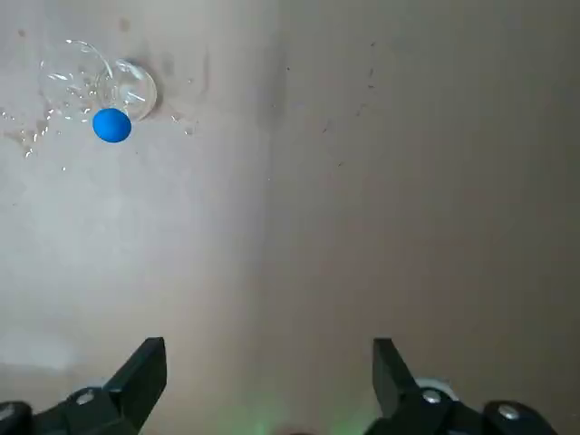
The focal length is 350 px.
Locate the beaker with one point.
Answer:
(101,83)

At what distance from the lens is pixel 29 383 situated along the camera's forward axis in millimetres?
668

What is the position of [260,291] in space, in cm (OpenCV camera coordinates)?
(-5.1, 12.1, 58.6)

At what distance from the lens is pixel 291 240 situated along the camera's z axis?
56.2cm

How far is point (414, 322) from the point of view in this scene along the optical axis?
0.576 m

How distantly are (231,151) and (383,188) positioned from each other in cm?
23.8

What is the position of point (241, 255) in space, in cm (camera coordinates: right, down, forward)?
(-8.1, 5.9, 57.4)

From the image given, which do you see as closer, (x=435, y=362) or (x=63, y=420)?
(x=63, y=420)

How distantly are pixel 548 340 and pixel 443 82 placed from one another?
444 millimetres

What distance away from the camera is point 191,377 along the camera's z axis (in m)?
0.636

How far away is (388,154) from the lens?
51.9 cm

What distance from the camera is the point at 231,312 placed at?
60.0cm

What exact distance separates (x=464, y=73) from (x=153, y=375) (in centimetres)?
53.0

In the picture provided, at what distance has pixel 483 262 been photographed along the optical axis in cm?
54.4

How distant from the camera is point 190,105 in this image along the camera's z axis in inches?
20.71

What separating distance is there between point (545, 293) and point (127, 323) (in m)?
0.698

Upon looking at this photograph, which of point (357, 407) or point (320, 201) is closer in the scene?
point (320, 201)

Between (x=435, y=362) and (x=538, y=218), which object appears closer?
(x=538, y=218)
